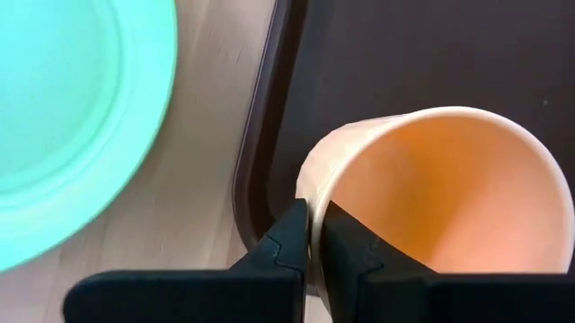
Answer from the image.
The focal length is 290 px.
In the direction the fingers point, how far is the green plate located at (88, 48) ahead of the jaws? 9.1 centimetres
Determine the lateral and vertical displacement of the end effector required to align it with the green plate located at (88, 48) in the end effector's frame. Left 13.2 centimetres, then up 6.2 centimetres
